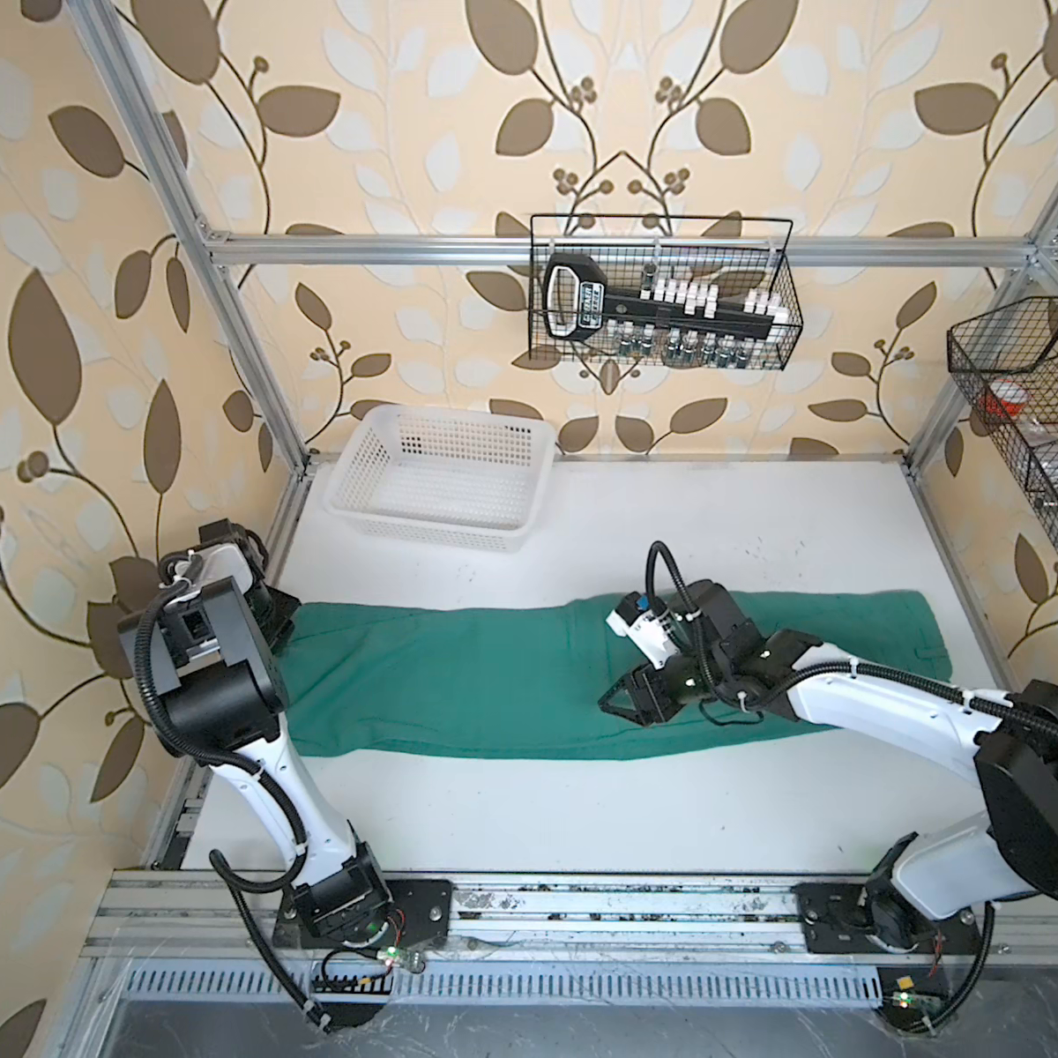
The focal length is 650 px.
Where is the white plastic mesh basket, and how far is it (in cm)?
(473, 480), 119.2 cm
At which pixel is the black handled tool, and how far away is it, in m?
(578, 306), 0.870 m
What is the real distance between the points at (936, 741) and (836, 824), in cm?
38.1
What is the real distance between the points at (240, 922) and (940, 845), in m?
0.743
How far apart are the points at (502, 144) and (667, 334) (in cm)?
32.5
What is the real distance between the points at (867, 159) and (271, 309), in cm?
88.8
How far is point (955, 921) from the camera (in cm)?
74.8
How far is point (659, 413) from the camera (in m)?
1.191
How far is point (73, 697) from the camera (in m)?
0.718
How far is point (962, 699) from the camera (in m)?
0.486
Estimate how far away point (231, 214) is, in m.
0.920
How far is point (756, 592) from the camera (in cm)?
104.3
